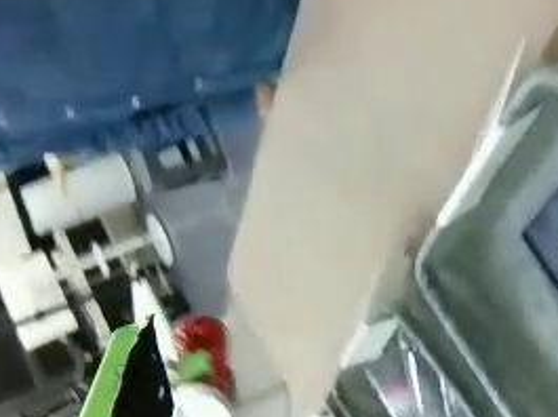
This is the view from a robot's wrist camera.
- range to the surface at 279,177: 1112 mm
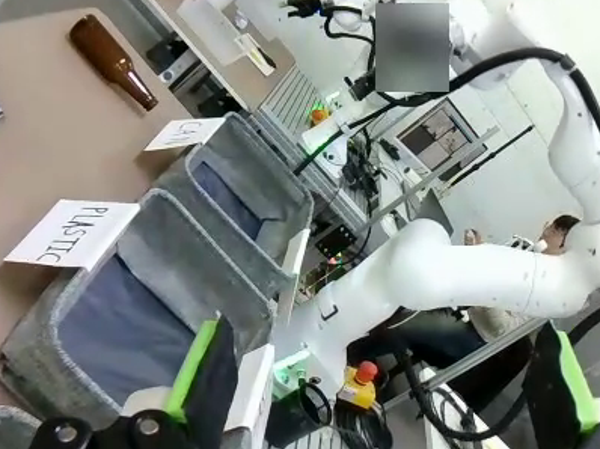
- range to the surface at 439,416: 1196 mm
